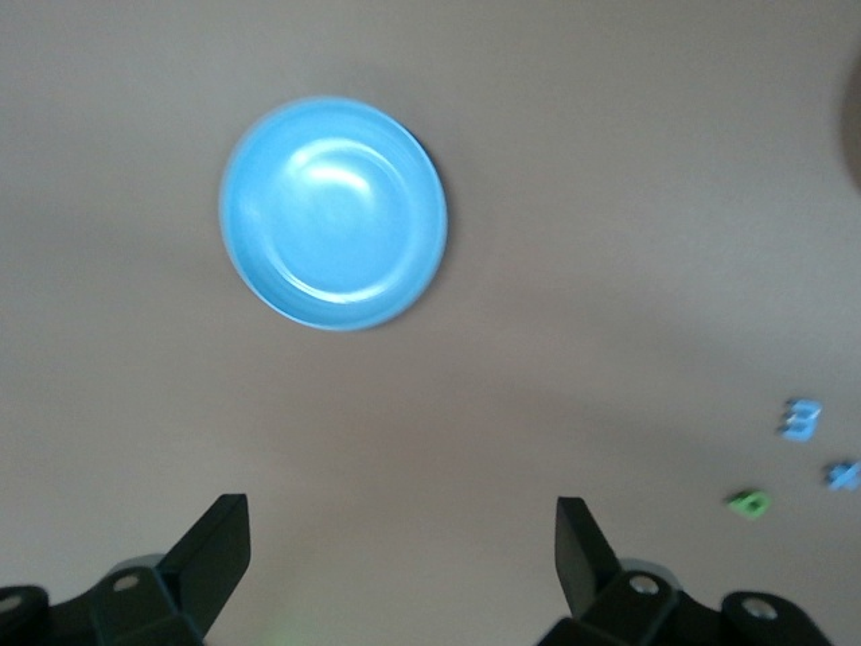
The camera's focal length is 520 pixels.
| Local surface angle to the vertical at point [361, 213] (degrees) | 90 |
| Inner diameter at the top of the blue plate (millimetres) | 192 |
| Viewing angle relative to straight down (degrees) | 13 |
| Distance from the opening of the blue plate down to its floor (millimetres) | 23 |
